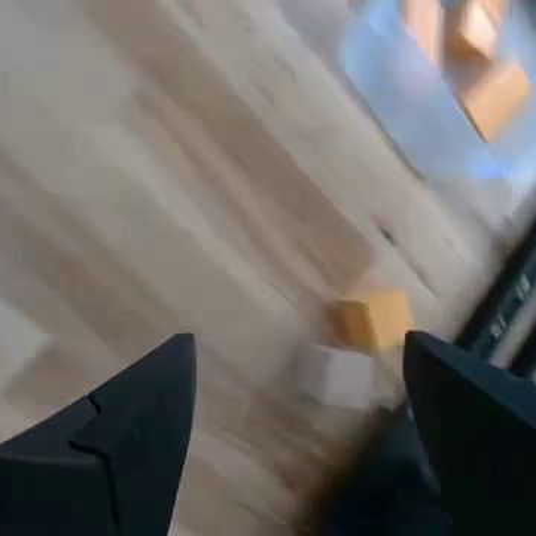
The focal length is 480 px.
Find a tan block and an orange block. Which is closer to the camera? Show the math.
Tan block: pixel (493, 99), depth ≈ 31.6 cm
Orange block: pixel (374, 317), depth ≈ 28.2 cm
Compare the depths: 28.2 < 31.6
Closer to the camera: orange block
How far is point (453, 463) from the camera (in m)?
0.08
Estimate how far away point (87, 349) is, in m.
0.25
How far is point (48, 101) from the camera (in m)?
0.24
